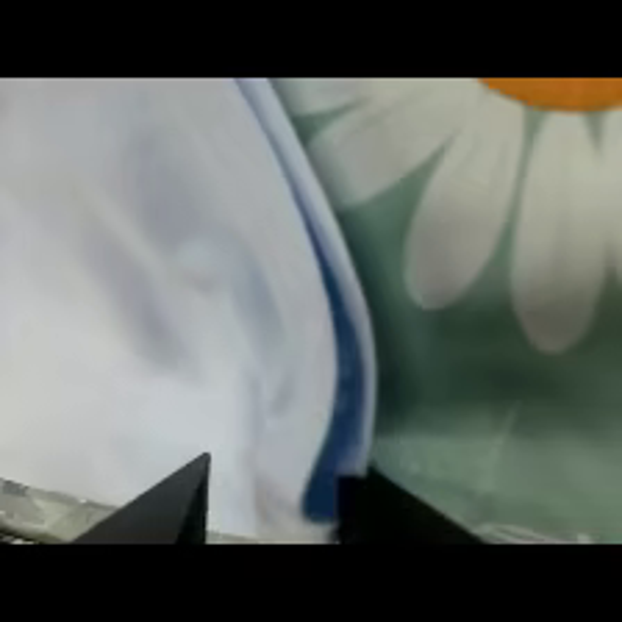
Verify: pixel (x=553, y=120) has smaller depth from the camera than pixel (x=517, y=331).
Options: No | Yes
Yes
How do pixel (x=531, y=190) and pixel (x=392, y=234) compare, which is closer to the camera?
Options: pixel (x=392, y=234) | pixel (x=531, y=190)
pixel (x=531, y=190)
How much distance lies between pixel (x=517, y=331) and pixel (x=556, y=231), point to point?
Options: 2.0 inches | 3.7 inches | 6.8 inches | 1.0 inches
1.0 inches
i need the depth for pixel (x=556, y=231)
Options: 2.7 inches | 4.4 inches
4.4 inches
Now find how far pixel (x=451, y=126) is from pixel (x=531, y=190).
0.7 inches
